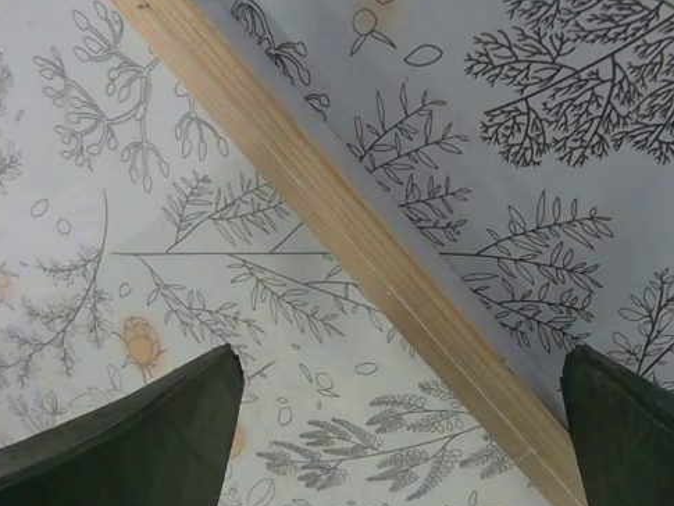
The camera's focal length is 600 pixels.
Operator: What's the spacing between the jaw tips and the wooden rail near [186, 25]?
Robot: 9.7 centimetres.
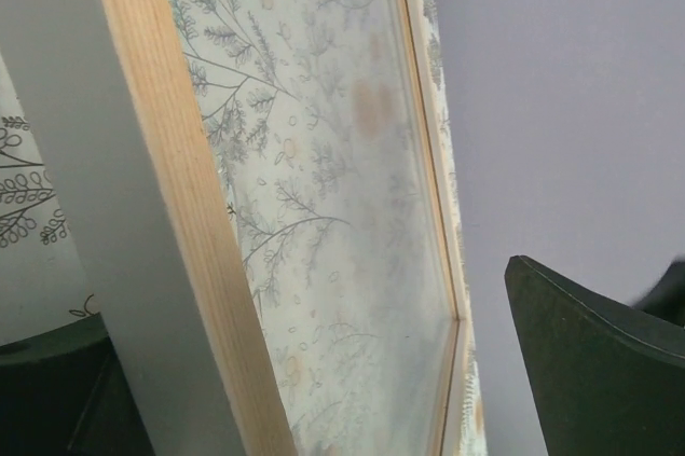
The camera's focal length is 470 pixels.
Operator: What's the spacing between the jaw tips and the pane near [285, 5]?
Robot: 13.4 centimetres.
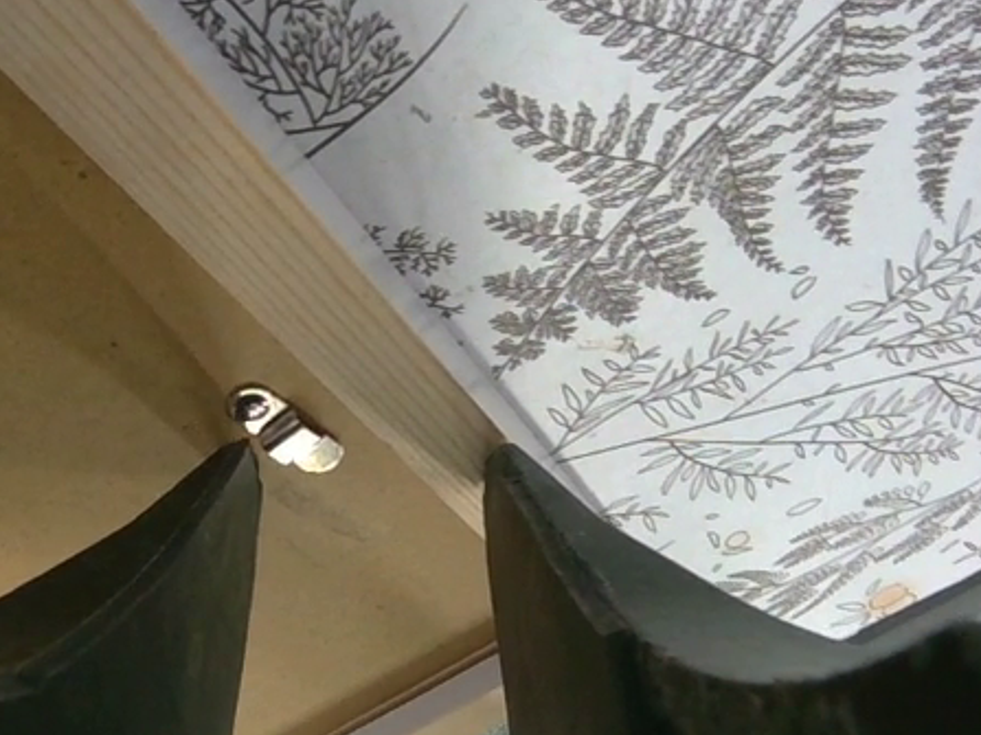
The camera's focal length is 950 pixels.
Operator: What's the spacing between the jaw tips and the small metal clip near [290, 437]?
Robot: 1.3 centimetres.
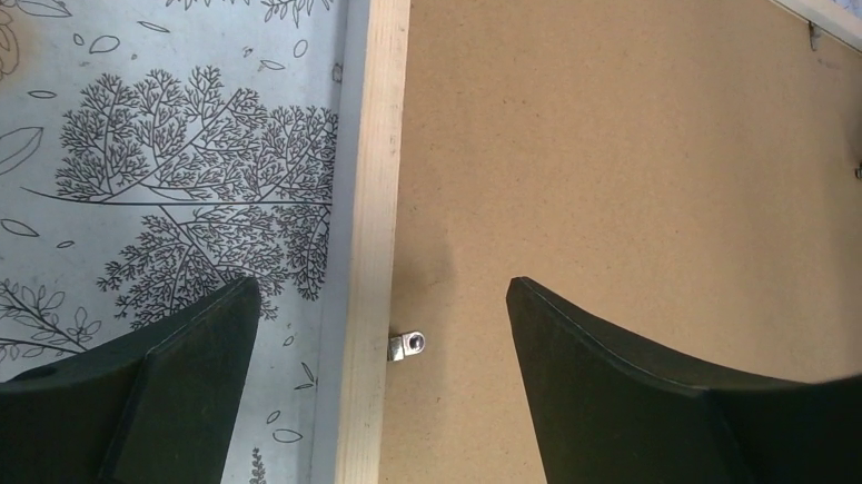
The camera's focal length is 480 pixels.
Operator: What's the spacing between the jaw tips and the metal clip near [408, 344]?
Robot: 3.6 centimetres.
